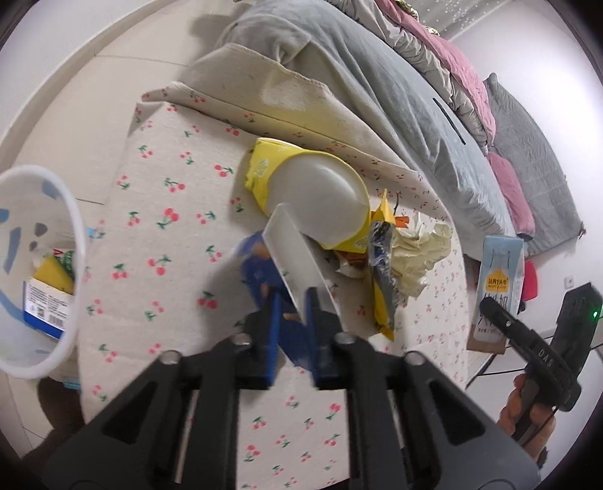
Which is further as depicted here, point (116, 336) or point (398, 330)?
point (398, 330)

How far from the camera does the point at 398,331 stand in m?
0.244

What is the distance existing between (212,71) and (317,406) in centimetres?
31.3

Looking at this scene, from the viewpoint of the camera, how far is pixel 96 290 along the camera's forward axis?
0.364 feet

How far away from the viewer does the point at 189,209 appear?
0.541ft

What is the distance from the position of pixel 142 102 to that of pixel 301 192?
0.207 metres

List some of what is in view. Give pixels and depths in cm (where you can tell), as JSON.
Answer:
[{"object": "yellow paper bowl", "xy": [320, 203], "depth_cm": 16.4}, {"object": "carton", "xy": [498, 279]}, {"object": "white bin", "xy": [74, 225]}, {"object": "blue snack box", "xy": [256, 264]}, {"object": "yellow wrapper", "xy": [384, 301], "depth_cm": 18.8}, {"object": "cherry-print table", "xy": [169, 225], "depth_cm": 15.3}]

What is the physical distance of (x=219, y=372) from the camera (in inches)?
2.43

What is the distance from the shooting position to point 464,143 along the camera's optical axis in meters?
0.504

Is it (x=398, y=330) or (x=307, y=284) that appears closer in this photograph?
(x=307, y=284)

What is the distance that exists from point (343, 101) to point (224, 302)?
21.3cm

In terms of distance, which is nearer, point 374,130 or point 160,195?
point 160,195

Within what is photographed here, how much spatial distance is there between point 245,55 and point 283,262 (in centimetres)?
17.5

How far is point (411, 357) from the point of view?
0.066 meters

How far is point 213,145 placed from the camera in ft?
0.627

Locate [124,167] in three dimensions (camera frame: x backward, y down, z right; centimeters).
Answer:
(-14.2, -5.6, -13.3)

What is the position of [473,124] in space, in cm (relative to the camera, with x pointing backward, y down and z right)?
(-88.8, -64.5, 102.4)

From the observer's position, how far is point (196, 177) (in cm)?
17.5
